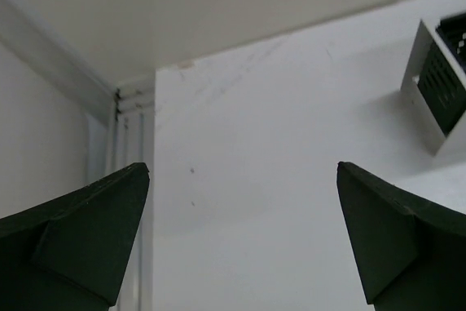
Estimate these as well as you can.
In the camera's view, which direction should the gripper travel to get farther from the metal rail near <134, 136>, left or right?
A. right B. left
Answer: A. right
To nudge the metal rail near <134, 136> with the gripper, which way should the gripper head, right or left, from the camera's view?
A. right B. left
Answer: B. left
